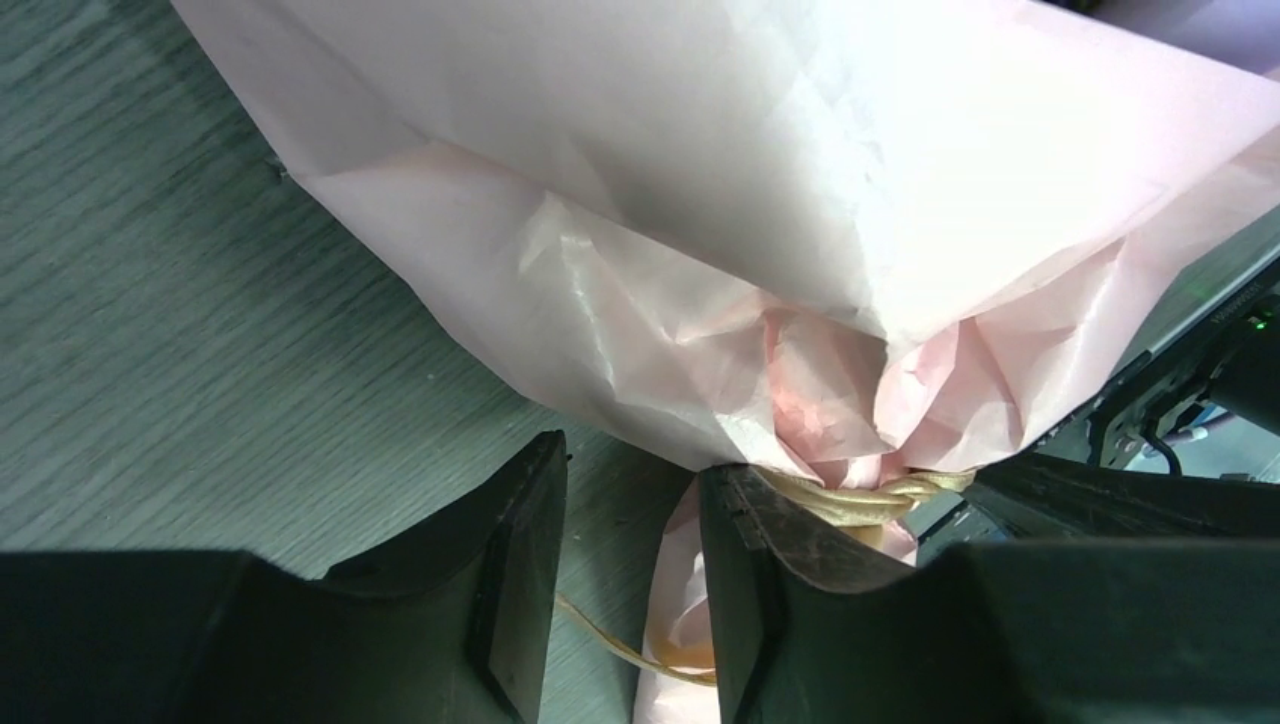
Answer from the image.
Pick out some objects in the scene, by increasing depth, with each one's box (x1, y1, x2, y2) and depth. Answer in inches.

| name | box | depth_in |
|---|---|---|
| pink paper bouquet wrap | [175, 0, 1280, 487] | 3.4 |
| tan ribbon | [555, 468, 977, 686] | 6.1 |

